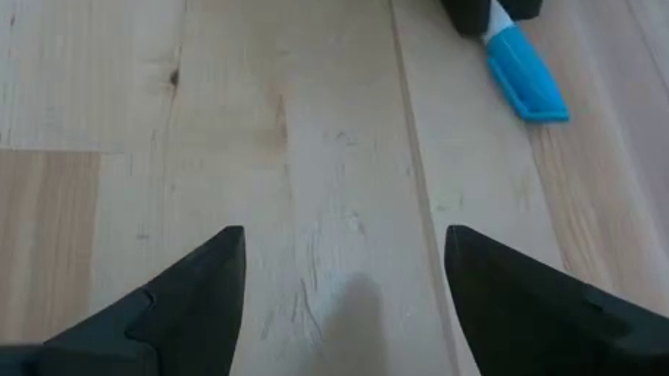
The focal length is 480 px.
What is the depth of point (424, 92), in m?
0.165
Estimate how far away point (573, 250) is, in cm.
15.4
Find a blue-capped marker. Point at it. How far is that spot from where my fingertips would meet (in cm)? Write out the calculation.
Where the fingertips would meet: pixel (348, 241), depth ≈ 10.9 cm
Blue-capped marker: pixel (519, 68), depth ≈ 16.7 cm
Ahead = object depth - fingertip depth = 16.7 - 10.9 = 5.8 cm
Right of the fingertips ≈ 6.6 cm
Down from the fingertips ≈ -5.1 cm
Straight-line distance = √(ahead² + right² + down²) = √(5.8² + 6.6² + (-5.1)²) = 10.2 cm
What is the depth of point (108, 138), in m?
0.131
